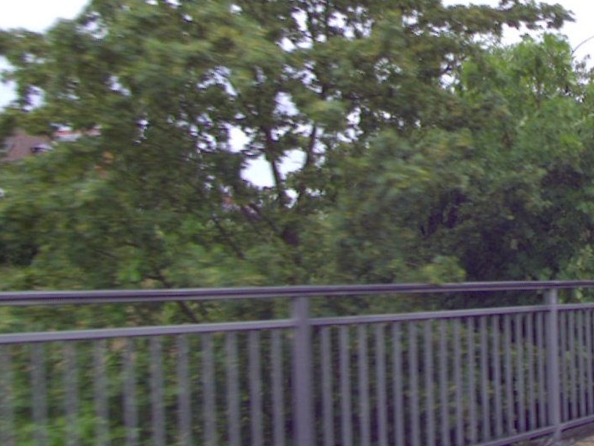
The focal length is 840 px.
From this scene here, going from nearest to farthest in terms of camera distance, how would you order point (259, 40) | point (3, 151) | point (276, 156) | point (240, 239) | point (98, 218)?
point (259, 40) → point (98, 218) → point (3, 151) → point (240, 239) → point (276, 156)

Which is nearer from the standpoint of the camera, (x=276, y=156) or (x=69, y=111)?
(x=69, y=111)

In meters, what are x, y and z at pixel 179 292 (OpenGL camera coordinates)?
(-0.55, -0.33, -4.29)

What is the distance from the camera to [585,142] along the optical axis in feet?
24.4

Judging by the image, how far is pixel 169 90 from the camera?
21.8 feet

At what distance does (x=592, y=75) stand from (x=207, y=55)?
6266mm

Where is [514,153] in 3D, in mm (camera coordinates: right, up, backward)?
(2079, 650, -7848)

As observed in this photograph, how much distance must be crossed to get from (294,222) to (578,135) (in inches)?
123

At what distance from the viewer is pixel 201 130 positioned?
699 centimetres

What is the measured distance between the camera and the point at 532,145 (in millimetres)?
7098

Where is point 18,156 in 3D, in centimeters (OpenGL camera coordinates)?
(-212, 49, -715)

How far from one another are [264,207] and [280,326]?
2729 millimetres

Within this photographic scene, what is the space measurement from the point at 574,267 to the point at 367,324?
321 cm

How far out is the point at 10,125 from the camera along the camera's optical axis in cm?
689

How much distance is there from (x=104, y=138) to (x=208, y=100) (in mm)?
1247

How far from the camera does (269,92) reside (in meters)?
6.58

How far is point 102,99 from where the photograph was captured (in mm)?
6874

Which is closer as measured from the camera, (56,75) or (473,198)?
(56,75)

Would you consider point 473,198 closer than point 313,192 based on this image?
No

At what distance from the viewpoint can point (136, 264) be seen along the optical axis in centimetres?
621

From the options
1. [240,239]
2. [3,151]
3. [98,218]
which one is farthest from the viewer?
[240,239]

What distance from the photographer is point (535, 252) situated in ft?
31.8

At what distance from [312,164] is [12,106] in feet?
7.53
